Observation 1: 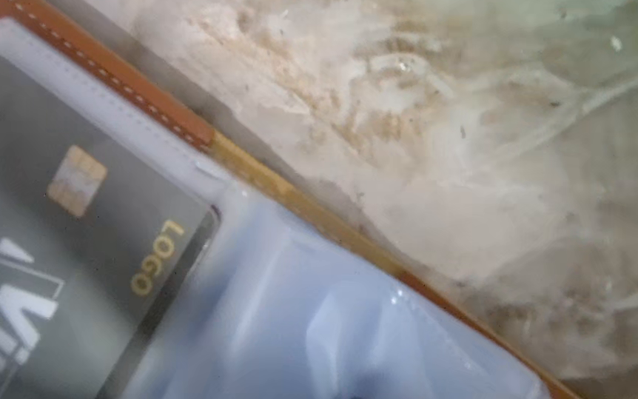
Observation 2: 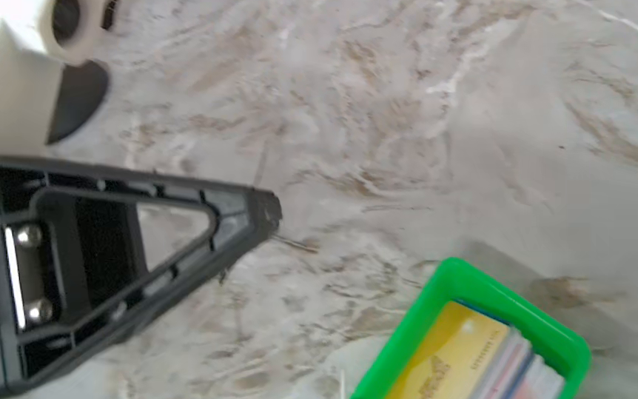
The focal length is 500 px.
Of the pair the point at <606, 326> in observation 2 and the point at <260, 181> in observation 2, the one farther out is the point at <260, 181> in observation 2.
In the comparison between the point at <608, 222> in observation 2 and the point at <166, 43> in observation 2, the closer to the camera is the point at <608, 222> in observation 2.
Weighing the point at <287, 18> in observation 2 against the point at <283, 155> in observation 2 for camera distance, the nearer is the point at <283, 155> in observation 2.
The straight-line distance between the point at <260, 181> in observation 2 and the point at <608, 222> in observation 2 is 11.0 inches.
